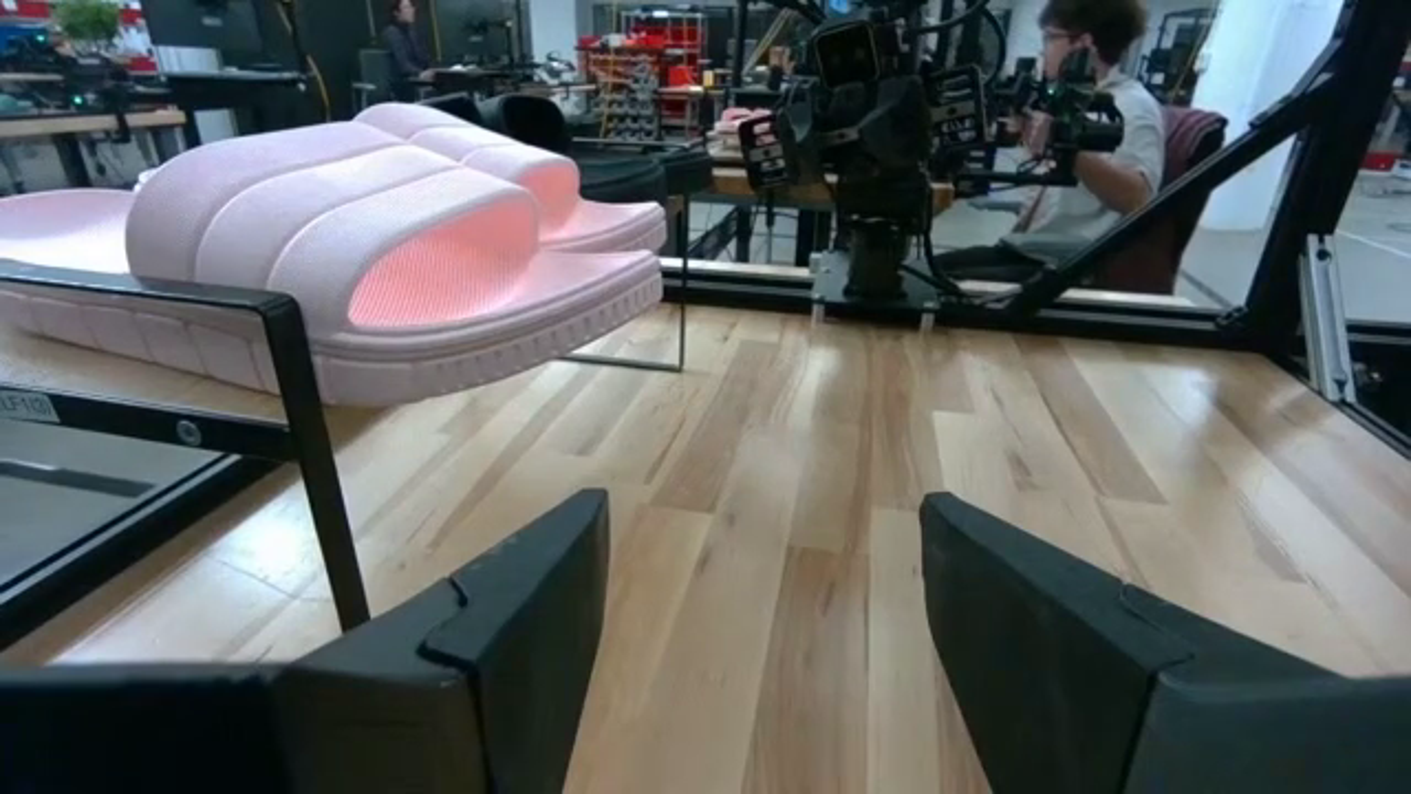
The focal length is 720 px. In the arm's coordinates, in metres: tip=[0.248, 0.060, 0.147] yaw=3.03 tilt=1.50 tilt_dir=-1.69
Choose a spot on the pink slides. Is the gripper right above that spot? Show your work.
Pink slides: at (395, 210)
Where the gripper would land: below the picture
Error right in the picture ≈ -0.099 m
Error up in the picture ≈ 0.113 m
Picture right, in the arm's axes = (cos(yaw), sin(yaw)) = (cos(3.03), sin(3.03)) = (-0.994, 0.111)
Picture up, in the arm's axes = (-sin(yaw), cos(yaw)) = (-0.111, -0.994)
Move = error right × picture right + error up × picture up = -0.099 × (-0.994, 0.111) + 0.113 × (-0.111, -0.994) = (0.086, -0.123) m
Goal = tip + move = (0.248, 0.060) + (0.086, -0.123) = (0.334, -0.063) m
Distance to move = √(0.086² + (-0.123)²) = 0.150 m
Lined up (within 0.02 m)? 0.150 ≥ 0.02, so no
